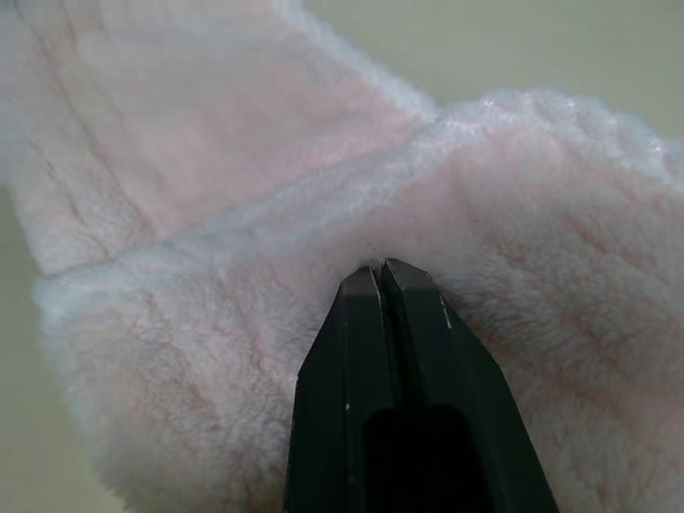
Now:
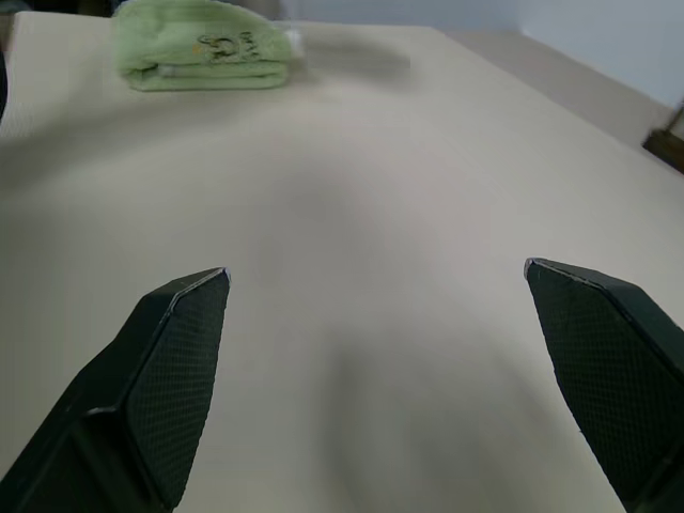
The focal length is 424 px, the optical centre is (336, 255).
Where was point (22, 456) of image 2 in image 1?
on the gripper
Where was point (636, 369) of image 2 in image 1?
on the gripper
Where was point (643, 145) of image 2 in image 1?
out of view
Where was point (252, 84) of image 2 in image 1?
out of view
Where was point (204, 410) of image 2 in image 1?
on the gripper
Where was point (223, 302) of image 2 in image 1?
on the gripper
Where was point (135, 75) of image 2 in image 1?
out of view
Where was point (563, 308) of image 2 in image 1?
on the gripper
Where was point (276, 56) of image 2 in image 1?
out of view
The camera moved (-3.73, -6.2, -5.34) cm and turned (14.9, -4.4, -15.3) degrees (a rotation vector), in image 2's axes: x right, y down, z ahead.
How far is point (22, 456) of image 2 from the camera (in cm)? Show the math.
In image 1: it moves with the camera, so can't triangulate
Depth ≈ 5.1 cm
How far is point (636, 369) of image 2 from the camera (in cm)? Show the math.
In image 1: it moves with the camera, so can't triangulate
Depth ≈ 6.4 cm
